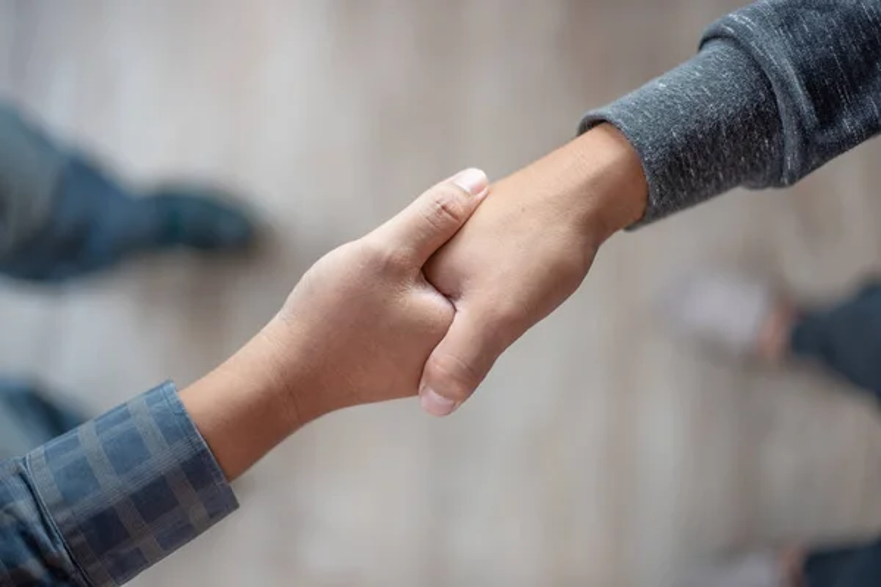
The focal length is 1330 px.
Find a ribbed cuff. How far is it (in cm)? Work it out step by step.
Location: (701, 128)
Edge pixels: (640, 157), (773, 93)
Apparent span = √((773 − 640)² + (157 − 93)²) = 148 px
Real span ≈ 7.5 cm
Distance = focal length × real span / apparent span = 1330 × 7.5 / 148 = 67.4 cm
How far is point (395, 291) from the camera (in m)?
0.709
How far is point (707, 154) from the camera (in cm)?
67.6
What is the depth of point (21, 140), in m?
0.879
